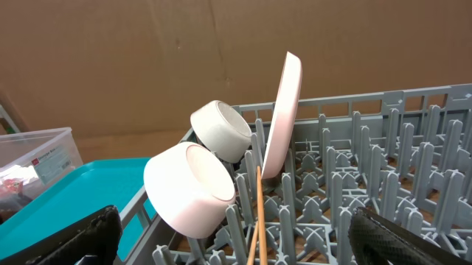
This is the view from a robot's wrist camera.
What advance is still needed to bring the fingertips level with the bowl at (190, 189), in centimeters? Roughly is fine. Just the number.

13

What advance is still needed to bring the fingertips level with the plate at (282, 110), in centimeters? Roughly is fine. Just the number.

19

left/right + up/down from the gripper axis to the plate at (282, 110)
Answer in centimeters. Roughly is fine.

5 right, 2 down

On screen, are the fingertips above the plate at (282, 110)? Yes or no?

no

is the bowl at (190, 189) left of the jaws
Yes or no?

yes

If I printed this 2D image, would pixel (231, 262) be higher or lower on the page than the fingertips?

lower

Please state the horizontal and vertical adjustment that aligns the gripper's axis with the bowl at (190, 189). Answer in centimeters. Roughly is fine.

4 left, 8 down

